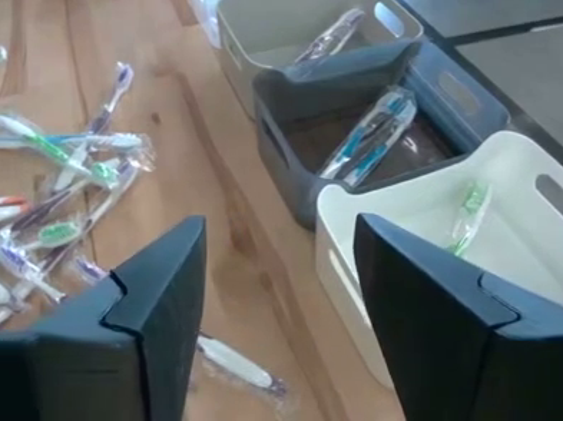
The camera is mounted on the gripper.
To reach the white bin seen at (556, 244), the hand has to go right.
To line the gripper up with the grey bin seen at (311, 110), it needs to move 5.6 cm right.
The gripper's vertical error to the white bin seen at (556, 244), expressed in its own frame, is 13.7 cm down.
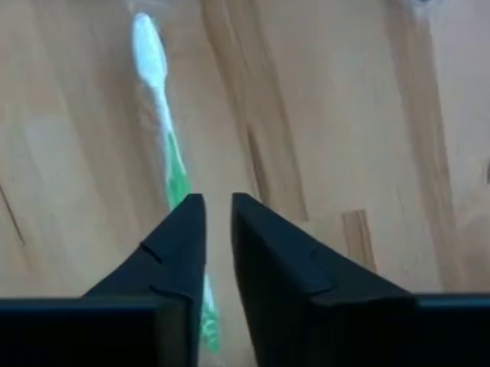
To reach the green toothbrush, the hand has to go left.
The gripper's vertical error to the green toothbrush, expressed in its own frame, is 3.1 cm up.
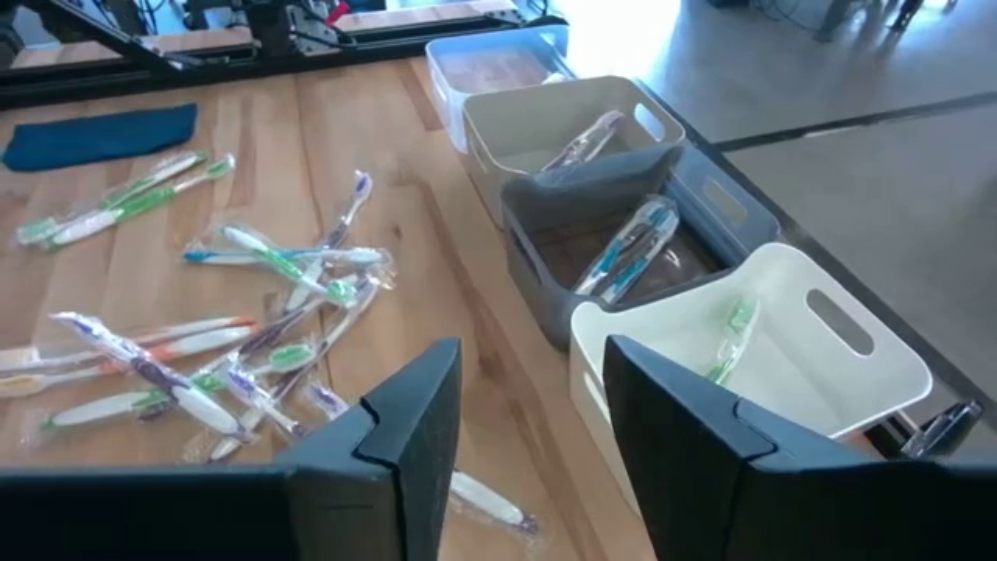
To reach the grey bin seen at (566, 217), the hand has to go right.
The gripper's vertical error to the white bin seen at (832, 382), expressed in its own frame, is 14.9 cm down.
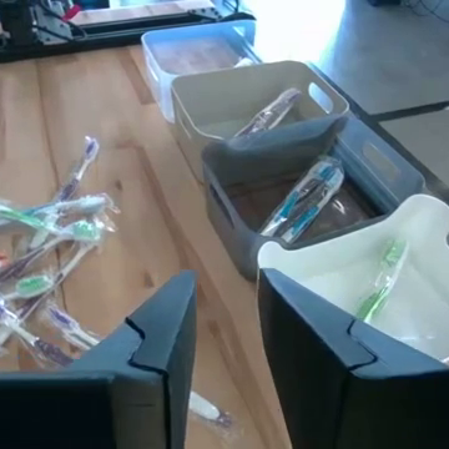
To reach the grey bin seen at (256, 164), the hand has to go right.
